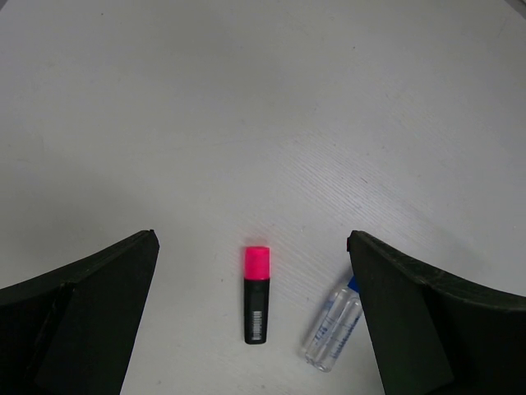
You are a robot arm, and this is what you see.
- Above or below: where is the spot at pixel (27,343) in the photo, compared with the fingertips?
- In the photo, the spot at pixel (27,343) is below the fingertips.
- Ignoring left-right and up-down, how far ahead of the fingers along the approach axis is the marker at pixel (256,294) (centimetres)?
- 6 centimetres forward.
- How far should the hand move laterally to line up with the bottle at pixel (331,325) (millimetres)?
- Should be 79 millimetres right.
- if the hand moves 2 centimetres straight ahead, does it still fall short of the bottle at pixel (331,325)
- yes
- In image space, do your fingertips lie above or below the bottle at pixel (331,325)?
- The fingertips appear above the bottle at pixel (331,325) in the shot.
